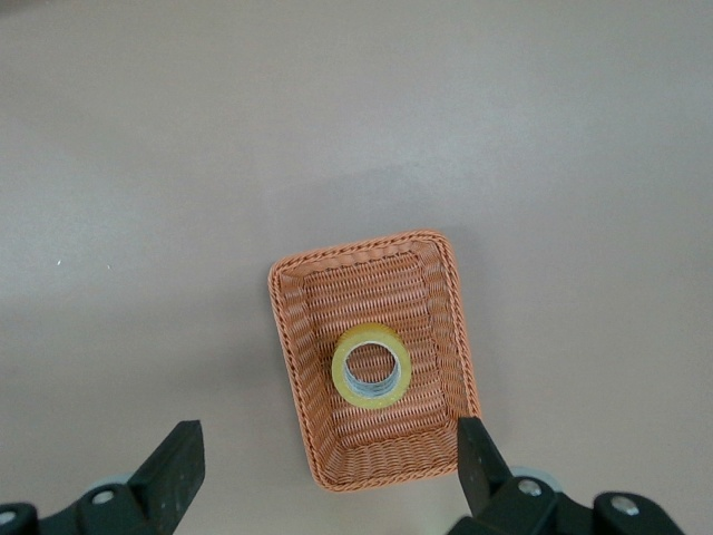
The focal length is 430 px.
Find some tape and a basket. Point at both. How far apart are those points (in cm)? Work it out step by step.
Tape: at (364, 395), depth ≈ 60.8 cm
Basket: at (394, 281), depth ≈ 62.0 cm
Difference in the image plane ≈ 16.6 cm
Depth difference = 62.0 - 60.8 = 1.2 cm
Distance = √(difference in the image plane² + depth difference²) = √(16.6² + 1.2²) = 16.6 cm
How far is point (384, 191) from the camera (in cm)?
60.6
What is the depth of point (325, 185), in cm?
60.7
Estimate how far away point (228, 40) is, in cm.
58.3
